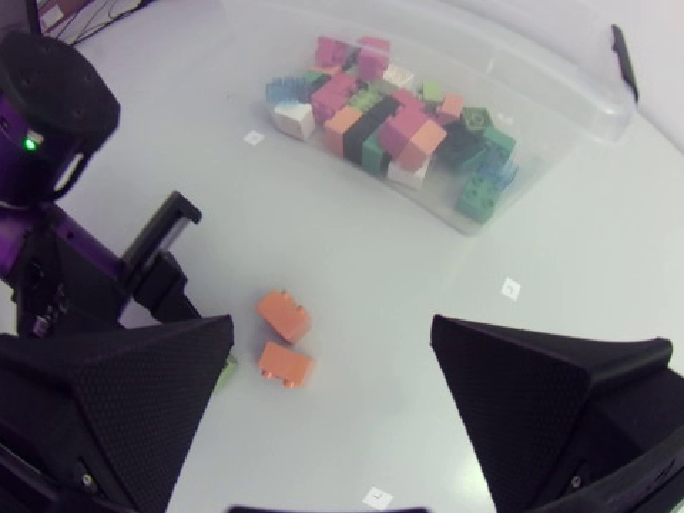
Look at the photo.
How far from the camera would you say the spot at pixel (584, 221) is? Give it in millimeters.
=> around 265 millimeters
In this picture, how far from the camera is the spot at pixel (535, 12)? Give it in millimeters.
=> around 354 millimeters
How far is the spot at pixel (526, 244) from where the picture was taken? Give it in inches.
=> around 10.1 inches
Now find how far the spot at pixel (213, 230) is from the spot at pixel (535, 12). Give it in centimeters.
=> around 59.1 centimeters
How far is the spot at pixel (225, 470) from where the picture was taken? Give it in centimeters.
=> around 19.5 centimeters
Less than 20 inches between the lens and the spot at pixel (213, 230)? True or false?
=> true
